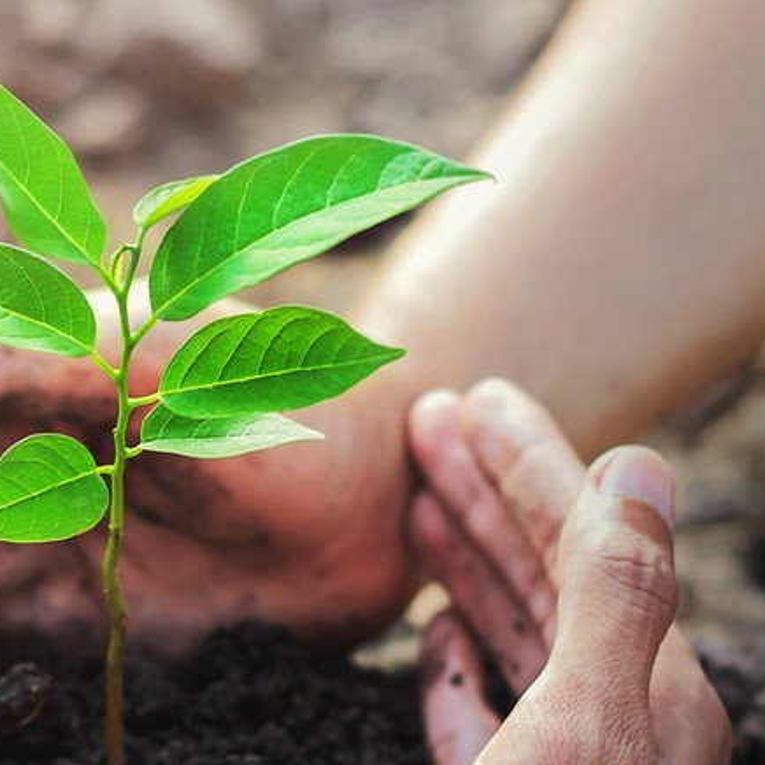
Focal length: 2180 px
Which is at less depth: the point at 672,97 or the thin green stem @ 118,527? the thin green stem @ 118,527
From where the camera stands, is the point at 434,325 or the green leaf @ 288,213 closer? the green leaf @ 288,213
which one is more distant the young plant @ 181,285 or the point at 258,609 the point at 258,609
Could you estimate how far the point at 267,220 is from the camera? 21 inches
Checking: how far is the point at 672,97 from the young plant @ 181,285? 12 inches
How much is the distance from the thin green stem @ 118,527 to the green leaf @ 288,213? 4 inches
